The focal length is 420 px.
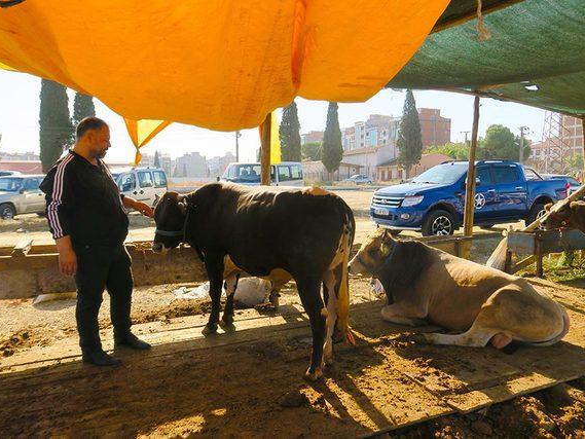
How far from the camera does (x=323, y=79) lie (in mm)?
2960

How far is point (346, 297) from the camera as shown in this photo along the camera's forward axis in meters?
3.92

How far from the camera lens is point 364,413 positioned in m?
2.88

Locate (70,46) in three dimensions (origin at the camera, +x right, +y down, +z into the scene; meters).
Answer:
(-1.18, -0.91, 2.23)

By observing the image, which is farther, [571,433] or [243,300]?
[243,300]

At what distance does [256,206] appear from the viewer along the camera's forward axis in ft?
12.7

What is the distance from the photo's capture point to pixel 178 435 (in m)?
2.63

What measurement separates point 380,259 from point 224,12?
362cm

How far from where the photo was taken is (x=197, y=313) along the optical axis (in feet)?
16.8

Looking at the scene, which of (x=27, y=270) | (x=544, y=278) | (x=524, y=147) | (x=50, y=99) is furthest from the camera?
(x=524, y=147)

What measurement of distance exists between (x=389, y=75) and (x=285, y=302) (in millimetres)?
3457

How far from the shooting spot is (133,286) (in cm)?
398

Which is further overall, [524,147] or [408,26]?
[524,147]

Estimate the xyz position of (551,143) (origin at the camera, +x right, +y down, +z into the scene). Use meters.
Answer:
(30.33, -8.91, 49.62)

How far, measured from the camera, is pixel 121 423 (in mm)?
2737

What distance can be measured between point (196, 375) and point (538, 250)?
228 inches

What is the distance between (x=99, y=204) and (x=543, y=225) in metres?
7.69

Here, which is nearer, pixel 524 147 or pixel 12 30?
pixel 12 30

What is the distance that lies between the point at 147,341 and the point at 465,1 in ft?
14.2

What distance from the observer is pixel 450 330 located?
447cm

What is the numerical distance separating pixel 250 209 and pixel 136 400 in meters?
1.81

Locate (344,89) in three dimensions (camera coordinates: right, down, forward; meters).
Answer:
(0.38, -0.95, 3.10)

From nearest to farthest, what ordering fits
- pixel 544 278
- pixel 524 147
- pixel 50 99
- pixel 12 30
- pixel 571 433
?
pixel 12 30, pixel 571 433, pixel 544 278, pixel 50 99, pixel 524 147
